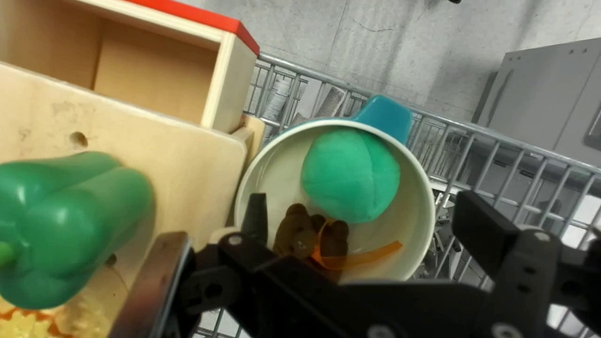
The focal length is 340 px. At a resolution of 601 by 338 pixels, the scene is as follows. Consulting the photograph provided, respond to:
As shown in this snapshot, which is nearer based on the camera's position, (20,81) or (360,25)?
(20,81)

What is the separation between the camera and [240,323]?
0.112m

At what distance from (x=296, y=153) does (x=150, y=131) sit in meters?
0.107

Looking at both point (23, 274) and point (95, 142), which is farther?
point (95, 142)

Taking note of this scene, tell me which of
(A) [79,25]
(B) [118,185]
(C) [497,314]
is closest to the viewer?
(C) [497,314]

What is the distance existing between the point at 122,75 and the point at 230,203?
148 mm

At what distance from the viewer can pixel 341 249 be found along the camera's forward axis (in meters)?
0.258

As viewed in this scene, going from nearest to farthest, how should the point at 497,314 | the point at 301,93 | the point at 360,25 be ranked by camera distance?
the point at 497,314
the point at 301,93
the point at 360,25

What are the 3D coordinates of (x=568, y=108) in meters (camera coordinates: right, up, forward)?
(0.479, 0.107, 0.613)

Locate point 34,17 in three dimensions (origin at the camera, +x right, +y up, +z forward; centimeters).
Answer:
(-13.5, 7.7, 17.5)

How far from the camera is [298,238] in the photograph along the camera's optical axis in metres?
0.243

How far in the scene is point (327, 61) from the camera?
0.932 m

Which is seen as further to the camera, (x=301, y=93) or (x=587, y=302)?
(x=301, y=93)

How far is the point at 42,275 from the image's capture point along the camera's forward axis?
10.6cm

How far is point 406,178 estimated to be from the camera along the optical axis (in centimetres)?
22.0

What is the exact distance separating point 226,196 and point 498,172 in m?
0.743

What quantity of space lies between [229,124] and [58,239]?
4.74 inches

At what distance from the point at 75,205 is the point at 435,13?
0.998 m

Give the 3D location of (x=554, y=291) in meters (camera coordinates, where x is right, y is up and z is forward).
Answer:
(0.083, -0.040, 0.112)

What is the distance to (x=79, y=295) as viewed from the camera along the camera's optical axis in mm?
148

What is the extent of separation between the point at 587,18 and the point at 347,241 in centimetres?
106.4

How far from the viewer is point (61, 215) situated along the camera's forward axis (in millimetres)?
103

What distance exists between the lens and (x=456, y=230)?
16.0cm
